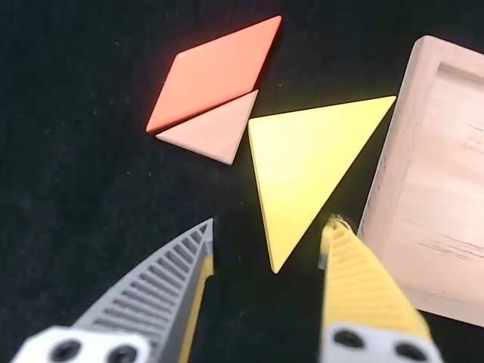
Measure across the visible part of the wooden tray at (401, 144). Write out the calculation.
Real size ≈ 12.2 cm
Edges: (421, 38), (421, 309)
Size in pixels = 309 - 38 = 271 px
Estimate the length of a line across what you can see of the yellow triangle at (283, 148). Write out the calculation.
Real size ≈ 4.6 cm
Edges: (248, 125), (336, 185)
Size in pixels = √((336 - 248)² + (185 - 125)²) = 107 px
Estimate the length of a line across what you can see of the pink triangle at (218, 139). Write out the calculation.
Real size ≈ 2.3 cm
Edges: (206, 112), (229, 163)
Size in pixels = √((229 - 206)² + (163 - 112)²) = 56 px
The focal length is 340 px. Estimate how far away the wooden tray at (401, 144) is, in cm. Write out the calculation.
Distance = focal length × real size / size in pixels = 340 × 12.2 / 271 = 15.3 cm
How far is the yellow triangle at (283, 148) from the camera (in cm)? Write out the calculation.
Distance = focal length × real size / size in pixels = 340 × 4.6 / 107 = 14.6 cm
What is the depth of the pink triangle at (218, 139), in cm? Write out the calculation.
Distance = focal length × real size / size in pixels = 340 × 2.3 / 56 = 14.0 cm
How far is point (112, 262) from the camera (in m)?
0.150
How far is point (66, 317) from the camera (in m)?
0.149
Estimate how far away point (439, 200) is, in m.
0.160
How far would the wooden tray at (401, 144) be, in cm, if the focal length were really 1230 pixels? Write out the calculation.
Distance = focal length × real size / size in pixels = 1230 × 12.2 / 271 = 55.4 cm
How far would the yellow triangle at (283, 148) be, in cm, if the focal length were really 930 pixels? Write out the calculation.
Distance = focal length × real size / size in pixels = 930 × 4.6 / 107 = 40.0 cm
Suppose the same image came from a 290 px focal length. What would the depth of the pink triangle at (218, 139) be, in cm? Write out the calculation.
Distance = focal length × real size / size in pixels = 290 × 2.3 / 56 = 11.9 cm
